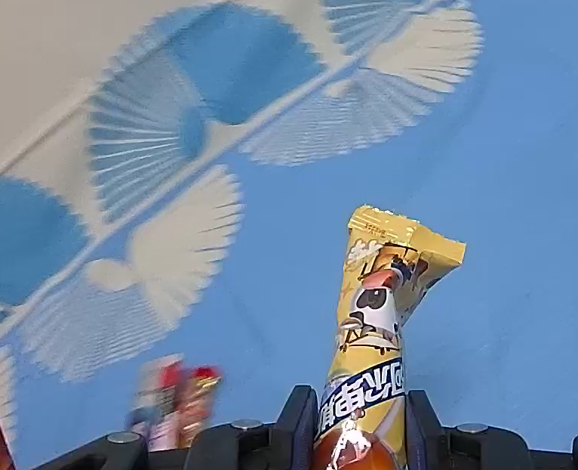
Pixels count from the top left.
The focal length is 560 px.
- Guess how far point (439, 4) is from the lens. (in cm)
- About 56.3 centimetres from the camera.
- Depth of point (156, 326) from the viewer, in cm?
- Roughly 45.5 centimetres.
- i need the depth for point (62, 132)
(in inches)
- That's 21.5 inches.
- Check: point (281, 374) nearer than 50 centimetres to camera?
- yes
